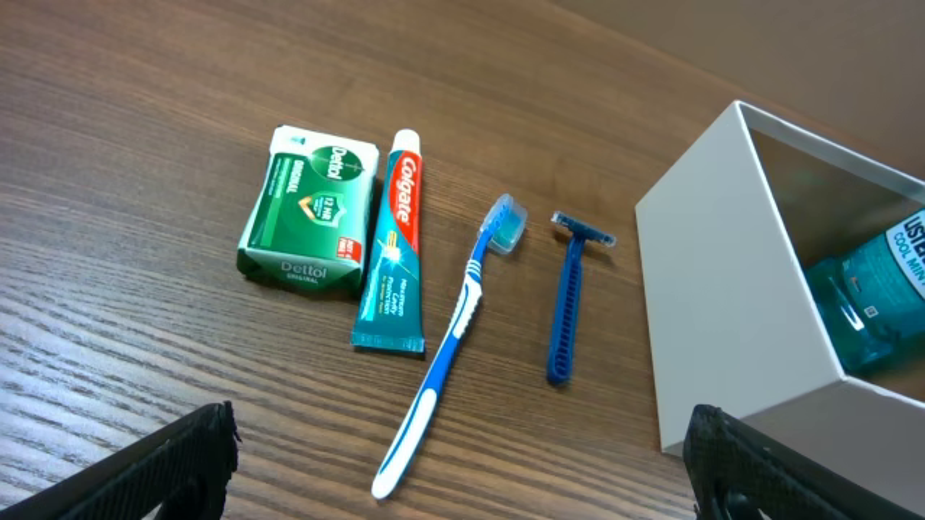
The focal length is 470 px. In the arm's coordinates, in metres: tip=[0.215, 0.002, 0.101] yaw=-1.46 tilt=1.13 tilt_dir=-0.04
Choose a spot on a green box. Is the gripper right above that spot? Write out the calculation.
Green box: pixel (304, 239)
Spot straight below the gripper: (368, 513)
Error right in the image ≈ -0.047 m
Error up in the image ≈ 0.107 m
Image right, in the arm's axes = (cos(yaw), sin(yaw)) = (cos(-1.46), sin(-1.46)) = (0.111, -0.994)
Image up, in the arm's axes = (-sin(yaw), cos(yaw)) = (0.994, 0.111)
Move = error right × image right + error up × image up = -0.047 × (0.111, -0.994) + 0.107 × (0.994, 0.111) = (0.101, 0.059) m
Goal = tip + move = (0.215, 0.002) + (0.101, 0.059) = (0.316, 0.061) m
Length of the move = √(0.101² + 0.059²) = 0.117 m
Lined up (within 0.02 m)? 0.117 ≥ 0.02, so no
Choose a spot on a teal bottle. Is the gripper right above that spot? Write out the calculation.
Teal bottle: pixel (865, 283)
Spot straight below the gripper: (368, 513)
Error right in the image ≈ 0.300 m
Error up in the image ≈ 0.145 m
Image right, in the arm's axes = (cos(yaw), sin(yaw)) = (cos(-1.46), sin(-1.46)) = (0.111, -0.994)
Image up, in the arm's axes = (-sin(yaw), cos(yaw)) = (0.994, 0.111)
Move = error right × image right + error up × image up = 0.300 × (0.111, -0.994) + 0.145 × (0.994, 0.111) = (0.177, -0.282) m
Goal = tip + move = (0.215, 0.002) + (0.177, -0.282) = (0.392, -0.280) m
Length of the move = √(0.177² + (-0.282)²) = 0.333 m
Lined up (within 0.02 m)? 0.333 ≥ 0.02, so no
